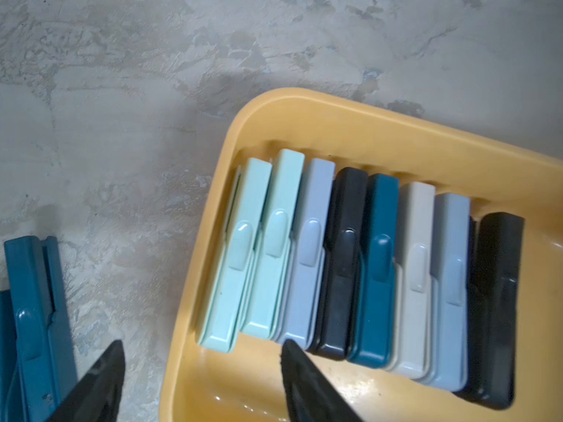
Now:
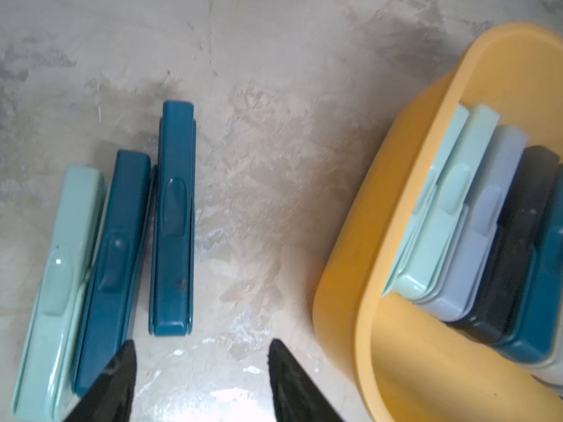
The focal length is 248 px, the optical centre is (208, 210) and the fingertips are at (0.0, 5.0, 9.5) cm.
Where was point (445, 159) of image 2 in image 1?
[259, 209]
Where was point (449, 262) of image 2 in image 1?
[286, 299]
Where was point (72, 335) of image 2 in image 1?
out of view
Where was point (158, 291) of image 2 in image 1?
[29, 410]
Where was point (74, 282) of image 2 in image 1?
out of view
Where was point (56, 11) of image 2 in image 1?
out of view
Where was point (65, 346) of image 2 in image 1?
out of view
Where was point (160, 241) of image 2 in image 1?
[23, 366]
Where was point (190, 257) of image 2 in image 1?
[52, 372]
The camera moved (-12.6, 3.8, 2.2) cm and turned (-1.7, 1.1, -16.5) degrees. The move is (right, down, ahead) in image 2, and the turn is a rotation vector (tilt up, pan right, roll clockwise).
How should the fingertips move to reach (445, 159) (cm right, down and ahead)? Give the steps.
Same point in image 1: (259, 209)
Lens distortion: small
Without the rotation = (259, 209) rotated by (1.7, -1.1, 16.5) degrees = (253, 216)
Shift in x = 253 - 445 = -192 px
Pixels from centre = 253 - 208 = 45 px
Depth = (focal length · move right - pixels from centre · move ahead) / shift = (248 · (-12.6) - 45 · 2.2) / (-192) = (-3124.8 - 99) / (-192) = -3223.8 / (-192) = 16.8 cm
Right of the camera ≈ 16.1 cm
Down from the camera ≈ -3.3 cm
Offset = (right, down, depth) - fingertips = (16.1, -3.3, 16.8) - (0.0, 5.0, 9.5) = (16.1, -8.3, 7.3) cm
Is that point where the fingertips would close? no
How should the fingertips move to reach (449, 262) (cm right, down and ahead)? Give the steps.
Same point in image 1: (286, 299)
Lens distortion: small
Without the rotation = (286, 299) rotated by (1.7, -1.1, 16.5) degrees = (253, 308)
Shift in x = 253 - 449 = -196 px
Pixels from centre = 253 - 208 = 45 px
Depth = (focal length · move right - pixels from centre · move ahead) / shift = (248 · (-12.6) - 45 · 2.2) / (-196) = (-3124.8 - 99) / (-196) = -3223.8 / (-196) = 16.4 cm
Right of the camera ≈ 16.1 cm
Down from the camera ≈ 3.2 cm
Offset = (right, down, depth) - fingertips = (16.1, 3.2, 16.4) - (0.0, 5.0, 9.5) = (16.1, -1.8, 6.9) cm
Is that point where the fingertips would close? no
